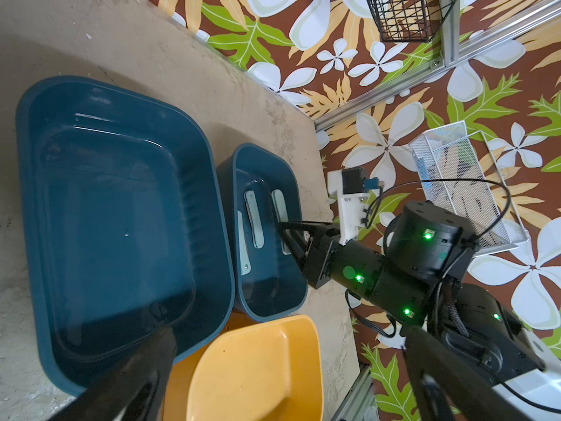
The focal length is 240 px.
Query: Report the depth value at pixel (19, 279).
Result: 202mm
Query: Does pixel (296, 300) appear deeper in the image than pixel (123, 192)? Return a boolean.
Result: true
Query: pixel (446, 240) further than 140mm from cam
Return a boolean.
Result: true
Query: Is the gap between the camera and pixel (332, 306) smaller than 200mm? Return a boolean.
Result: false
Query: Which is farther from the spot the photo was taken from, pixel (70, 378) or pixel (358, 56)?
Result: pixel (358, 56)
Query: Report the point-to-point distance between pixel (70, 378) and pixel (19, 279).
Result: 94mm
